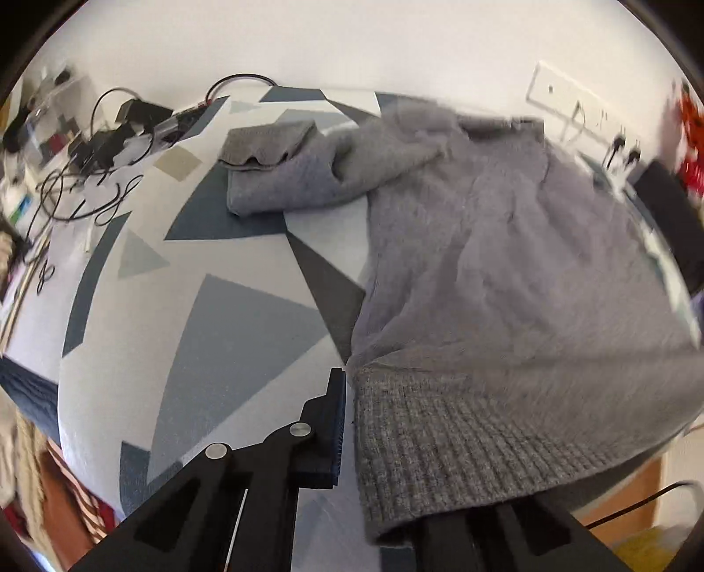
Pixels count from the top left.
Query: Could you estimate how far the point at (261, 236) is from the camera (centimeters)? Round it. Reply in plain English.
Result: The depth of the point at (261, 236) is 19cm.
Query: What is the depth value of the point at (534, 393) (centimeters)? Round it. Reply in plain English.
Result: The estimated depth of the point at (534, 393) from the camera is 14cm.
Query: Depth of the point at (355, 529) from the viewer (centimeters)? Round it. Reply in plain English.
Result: From the viewpoint of this photo, the point at (355, 529) is 11cm away.
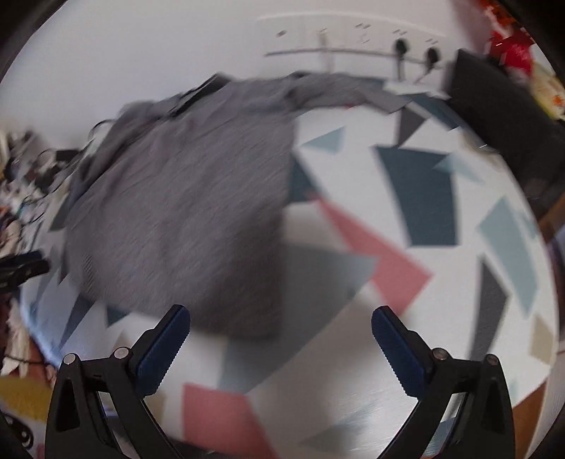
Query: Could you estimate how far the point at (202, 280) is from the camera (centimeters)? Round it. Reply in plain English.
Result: The depth of the point at (202, 280) is 20cm.
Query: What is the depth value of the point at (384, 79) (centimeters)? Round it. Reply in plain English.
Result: The estimated depth of the point at (384, 79) from the camera is 34cm.
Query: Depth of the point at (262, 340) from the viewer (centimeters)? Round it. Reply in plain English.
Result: From the viewpoint of this photo, the point at (262, 340) is 16cm away.
